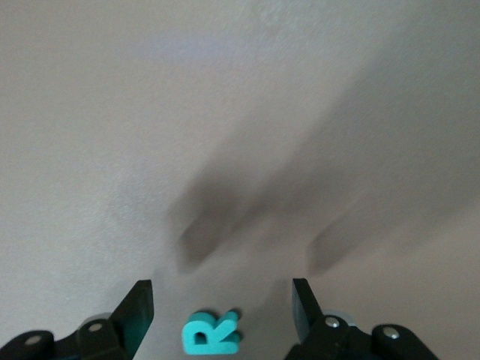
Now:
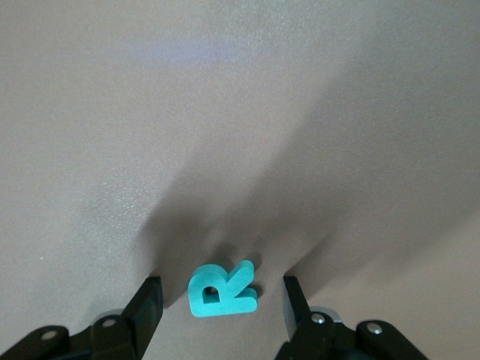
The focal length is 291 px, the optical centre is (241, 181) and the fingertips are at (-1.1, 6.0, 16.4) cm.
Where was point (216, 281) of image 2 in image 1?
[205, 328]
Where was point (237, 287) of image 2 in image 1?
[222, 334]
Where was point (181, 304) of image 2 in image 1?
[176, 344]
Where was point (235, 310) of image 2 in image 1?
[220, 352]
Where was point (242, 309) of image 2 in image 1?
[225, 351]
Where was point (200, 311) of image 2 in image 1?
[191, 350]
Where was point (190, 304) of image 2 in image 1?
[183, 344]
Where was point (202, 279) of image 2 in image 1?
[194, 326]
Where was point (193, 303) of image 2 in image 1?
[185, 343]
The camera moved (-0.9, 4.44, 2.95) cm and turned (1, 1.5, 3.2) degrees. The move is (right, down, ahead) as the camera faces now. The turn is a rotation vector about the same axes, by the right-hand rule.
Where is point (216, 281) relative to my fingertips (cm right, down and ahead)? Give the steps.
Same point in image 1: (205, 328)
Lens distortion: small
With the camera's turn undone = (205, 328) rotated by (-1, -1.5, -3.2) degrees = (205, 337)
Parallax in y = 337 − 281 = 56 px
Pixels from centre = 337 − 181 = 156 px
Depth = (focal length × move down − pixels from centre × move ahead) / parallax = (291 × 4.44 − 156 × 2.95) / 56 = (1292.04 − 460.2) / 56 = 831.84 / 56 = 14.9 cm
Right of the camera = (x − centre x) × depth / focal length = (216 − 241) × 14.9 / 291 = -1.3 cm
Down from the camera = (y − centre y) × depth / focal length = (281 − 181) × 14.9 / 291 = 5.1 cm
Offset = (right, down, depth) − fingertips = (-1.3, 5.1, 14.9) − (-1.1, 6.0, 16.4) = (-0.2, -0.9, -1.5) cm
Is that point where the fingertips would close? maybe
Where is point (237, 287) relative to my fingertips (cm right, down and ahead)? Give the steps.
Same point in image 1: (222, 334)
Lens distortion: small
With the camera's turn undone = (222, 334) rotated by (-1, -1.5, -3.2) degrees = (223, 342)
Parallax in y = 342 − 287 = 55 px
Pixels from centre = 342 − 181 = 161 px
Depth = (focal length × move down − pixels from centre × move ahead) / parallax = (291 × 4.44 − 161 × 2.95) / 55 = (1292.04 − 474.95) / 55 = 817.09 / 55 = 14.9 cm
Right of the camera = (x − centre x) × depth / focal length = (237 − 241) × 14.9 / 291 = -0.2 cm
Down from the camera = (y − centre y) × depth / focal length = (287 − 181) × 14.9 / 291 = 5.4 cm
Offset = (right, down, depth) − fingertips = (-0.2, 5.4, 14.9) − (-1.1, 6.0, 16.4) = (0.9, -0.6, -1.5) cm
Is that point where the fingertips would close? yes
